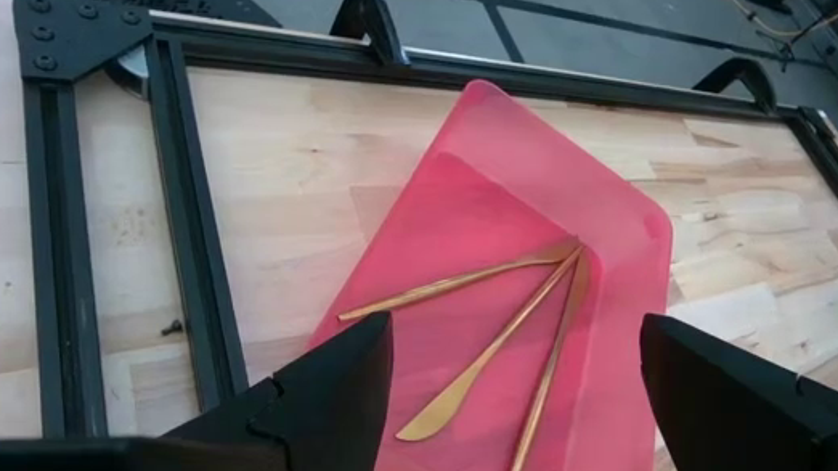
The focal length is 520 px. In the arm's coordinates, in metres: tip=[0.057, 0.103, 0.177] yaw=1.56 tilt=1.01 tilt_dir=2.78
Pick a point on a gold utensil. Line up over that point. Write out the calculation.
Gold utensil: at (437, 413)
Where the gripper would land: (304, 468)
Gap right in the picture ≈ 0.069 m
Gap up in the picture ≈ 0.034 m
Picture right, in the arm's axes = (cos(yaw), sin(yaw)) = (cos(1.56), sin(1.56)) = (0.011, 1.000)
Picture up, in the arm's axes = (-sin(yaw), cos(yaw)) = (-1.000, 0.011)
Move = gap right × picture right + gap up × picture up = 0.069 × (0.011, 1.000) + 0.034 × (-1.000, 0.011) = (-0.033, 0.069) m
Target = tip + move = (0.057, 0.103) + (-0.033, 0.069) = (0.024, 0.172) m
Distance to move = √((-0.033)² + 0.069²) = 0.076 m
Lined up to begin with (within 0.02 m)? 0.076 ≥ 0.02, so no
